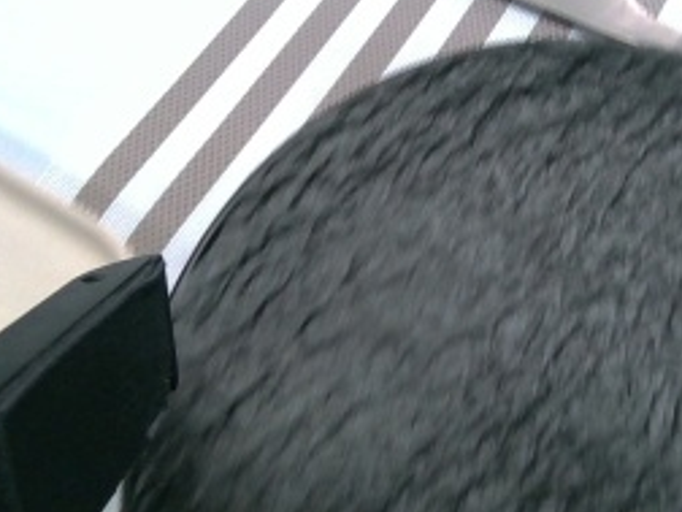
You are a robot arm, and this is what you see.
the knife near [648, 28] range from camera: 7.1 inches
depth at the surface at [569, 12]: 7.3 inches
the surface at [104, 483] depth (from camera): 3.0 inches
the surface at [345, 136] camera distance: 6.1 inches
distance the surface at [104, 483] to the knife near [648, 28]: 7.7 inches
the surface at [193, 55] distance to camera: 7.8 inches
